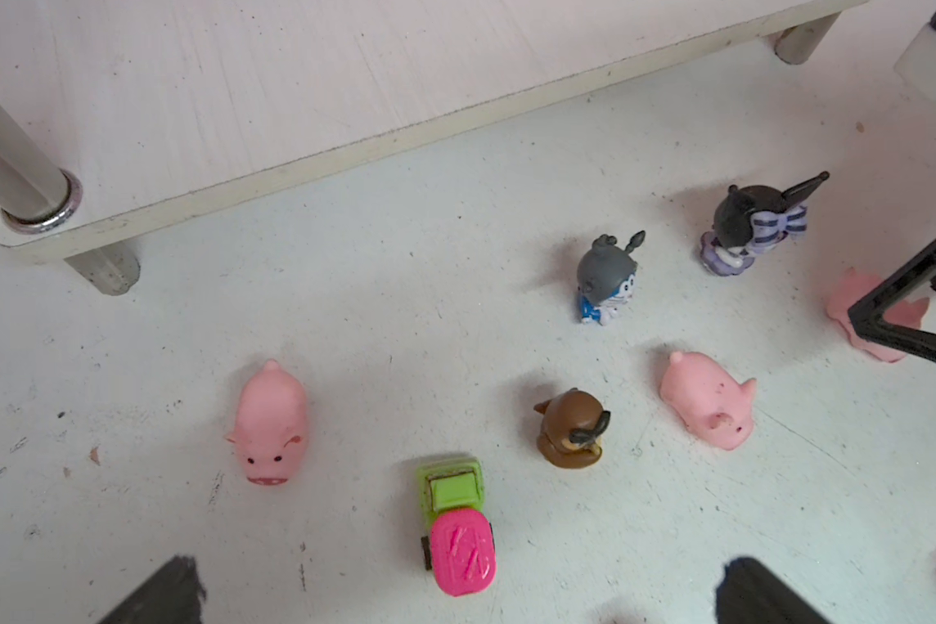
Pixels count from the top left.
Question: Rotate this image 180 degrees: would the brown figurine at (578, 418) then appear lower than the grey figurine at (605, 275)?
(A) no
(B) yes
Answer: A

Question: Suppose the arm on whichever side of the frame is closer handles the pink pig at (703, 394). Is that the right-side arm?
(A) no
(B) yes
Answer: B

